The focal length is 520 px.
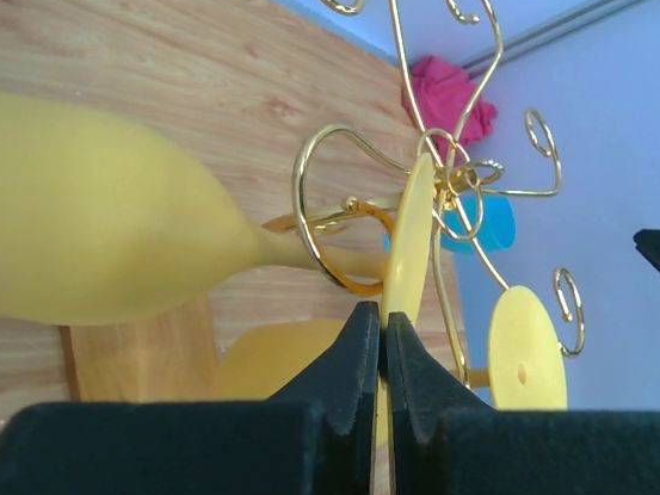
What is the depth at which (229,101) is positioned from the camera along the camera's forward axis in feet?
1.910

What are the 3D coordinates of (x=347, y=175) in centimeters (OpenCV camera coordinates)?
(2.6, -9.7, 70.3)

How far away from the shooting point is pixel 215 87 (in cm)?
57.2

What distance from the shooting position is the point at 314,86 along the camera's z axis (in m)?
0.692

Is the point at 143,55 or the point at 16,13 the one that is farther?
the point at 143,55

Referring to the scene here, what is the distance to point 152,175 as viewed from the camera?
0.176 m

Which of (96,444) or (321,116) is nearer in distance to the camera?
(96,444)

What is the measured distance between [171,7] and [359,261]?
0.493 m

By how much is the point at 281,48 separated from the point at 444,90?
30.9cm

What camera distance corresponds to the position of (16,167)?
0.544 ft

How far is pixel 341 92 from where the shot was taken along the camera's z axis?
73.4 cm

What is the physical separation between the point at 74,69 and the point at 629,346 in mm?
773

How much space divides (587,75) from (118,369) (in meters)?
0.777

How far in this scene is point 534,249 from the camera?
83.6 cm

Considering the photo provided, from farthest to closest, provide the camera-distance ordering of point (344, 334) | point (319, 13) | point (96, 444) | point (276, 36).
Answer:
point (319, 13) → point (276, 36) → point (344, 334) → point (96, 444)

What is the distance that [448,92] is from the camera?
844mm

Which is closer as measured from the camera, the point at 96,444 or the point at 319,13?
the point at 96,444

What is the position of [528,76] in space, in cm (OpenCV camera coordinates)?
(34.1, -29.4, 85.9)

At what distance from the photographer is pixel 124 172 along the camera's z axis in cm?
17.3

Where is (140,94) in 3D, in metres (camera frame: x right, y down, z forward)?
(-0.176, -0.143, 0.505)

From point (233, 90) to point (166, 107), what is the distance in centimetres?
9.2

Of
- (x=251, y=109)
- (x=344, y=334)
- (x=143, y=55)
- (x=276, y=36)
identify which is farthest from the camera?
(x=276, y=36)

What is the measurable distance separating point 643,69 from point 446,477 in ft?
2.889
